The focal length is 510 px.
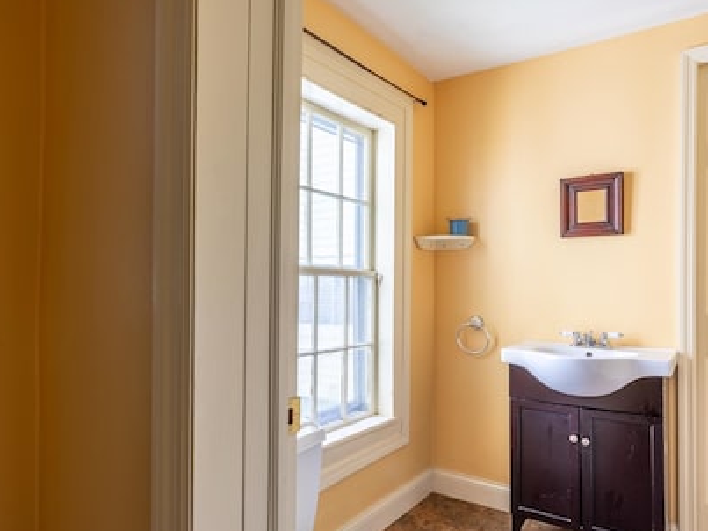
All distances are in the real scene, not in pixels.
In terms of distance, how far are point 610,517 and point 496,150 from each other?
1.73m

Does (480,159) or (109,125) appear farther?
(480,159)

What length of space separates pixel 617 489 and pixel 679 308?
81 centimetres

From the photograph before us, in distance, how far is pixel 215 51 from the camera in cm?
58

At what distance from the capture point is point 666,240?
7.89 ft

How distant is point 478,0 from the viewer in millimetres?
2148

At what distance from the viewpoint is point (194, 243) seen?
0.55 m

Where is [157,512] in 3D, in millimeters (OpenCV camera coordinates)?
(-233, 291, 561)

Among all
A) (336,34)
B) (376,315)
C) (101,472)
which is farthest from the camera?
(376,315)

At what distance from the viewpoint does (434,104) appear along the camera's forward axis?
9.60 ft

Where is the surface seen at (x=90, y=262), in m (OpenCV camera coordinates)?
(-0.38, 0.00, 0.68)

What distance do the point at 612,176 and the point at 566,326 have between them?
71cm

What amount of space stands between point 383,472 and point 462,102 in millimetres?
1949

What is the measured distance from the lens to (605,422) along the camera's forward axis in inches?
84.4

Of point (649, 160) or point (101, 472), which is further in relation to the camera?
point (649, 160)

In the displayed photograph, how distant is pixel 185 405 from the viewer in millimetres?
545

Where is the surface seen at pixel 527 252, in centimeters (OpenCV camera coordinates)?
(84, -6, 267)

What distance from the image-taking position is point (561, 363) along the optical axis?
216 centimetres

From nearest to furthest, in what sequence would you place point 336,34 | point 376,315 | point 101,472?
1. point 101,472
2. point 336,34
3. point 376,315

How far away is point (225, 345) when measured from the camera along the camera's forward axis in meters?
0.58

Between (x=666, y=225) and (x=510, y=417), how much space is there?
1.06 metres

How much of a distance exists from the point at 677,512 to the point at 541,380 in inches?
32.0
